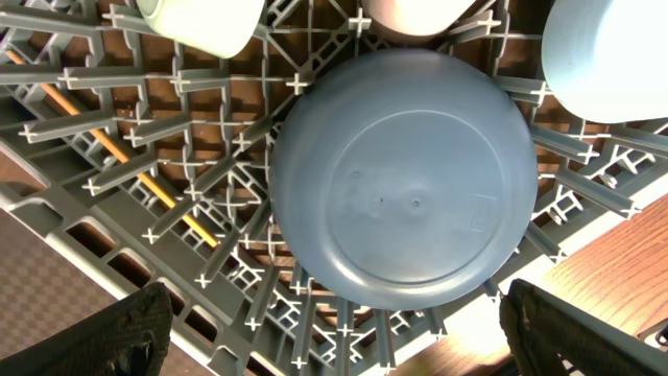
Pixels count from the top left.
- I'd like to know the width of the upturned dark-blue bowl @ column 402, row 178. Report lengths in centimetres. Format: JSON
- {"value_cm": 17.8}
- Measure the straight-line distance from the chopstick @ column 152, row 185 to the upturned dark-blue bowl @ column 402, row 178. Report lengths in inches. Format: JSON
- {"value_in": 9.3}
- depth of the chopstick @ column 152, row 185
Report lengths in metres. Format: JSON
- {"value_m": 0.316}
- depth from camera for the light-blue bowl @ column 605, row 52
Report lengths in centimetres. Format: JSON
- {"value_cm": 19.4}
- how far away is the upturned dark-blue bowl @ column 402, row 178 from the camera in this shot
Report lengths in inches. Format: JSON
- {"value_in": 8.4}
